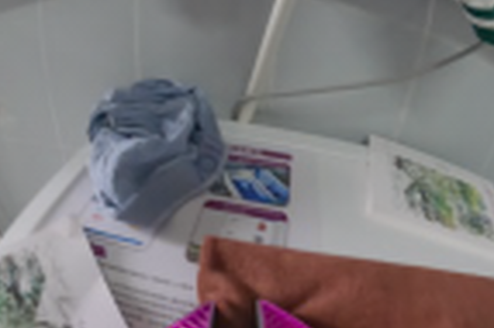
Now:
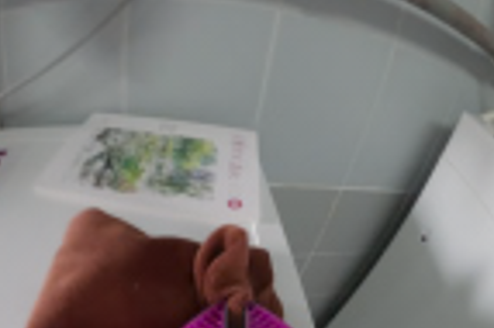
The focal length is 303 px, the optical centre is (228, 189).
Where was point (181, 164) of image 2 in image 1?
[469, 206]
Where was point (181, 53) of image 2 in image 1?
[455, 101]
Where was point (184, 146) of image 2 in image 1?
[463, 189]
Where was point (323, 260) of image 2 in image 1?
hidden
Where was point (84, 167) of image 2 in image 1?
[407, 197]
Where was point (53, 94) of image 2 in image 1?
[330, 104]
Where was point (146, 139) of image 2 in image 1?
[436, 177]
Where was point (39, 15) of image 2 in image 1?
[336, 15]
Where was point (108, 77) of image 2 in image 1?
[393, 104]
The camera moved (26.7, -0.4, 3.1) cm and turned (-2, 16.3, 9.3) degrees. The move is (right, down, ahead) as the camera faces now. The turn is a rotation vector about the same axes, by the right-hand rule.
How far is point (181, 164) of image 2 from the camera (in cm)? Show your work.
In image 1: (469, 206)
Lens distortion: too large to triangulate
Estimated depth: about 33.7 cm
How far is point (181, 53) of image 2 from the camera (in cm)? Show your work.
In image 1: (455, 101)
Lens distortion: too large to triangulate
Estimated depth: about 37.7 cm
